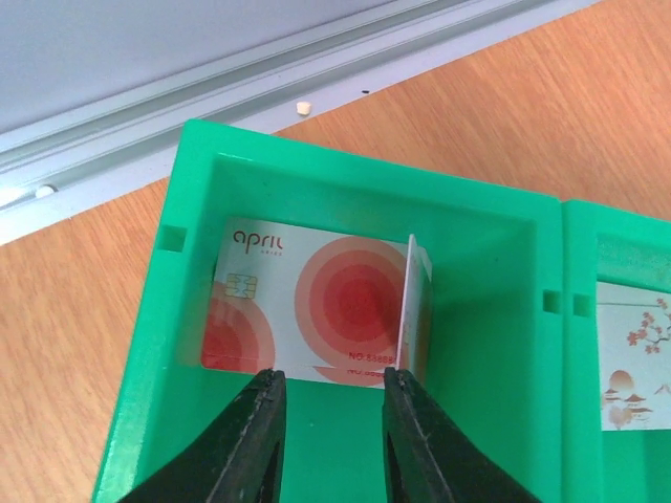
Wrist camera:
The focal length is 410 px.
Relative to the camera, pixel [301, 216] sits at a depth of 6.1 in.
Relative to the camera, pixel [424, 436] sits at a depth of 2.5 in.
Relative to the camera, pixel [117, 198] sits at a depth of 7.2 in.
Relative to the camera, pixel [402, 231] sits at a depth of 6.1 in.
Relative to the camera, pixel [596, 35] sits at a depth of 10.3 in.
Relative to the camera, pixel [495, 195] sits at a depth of 5.1 in.
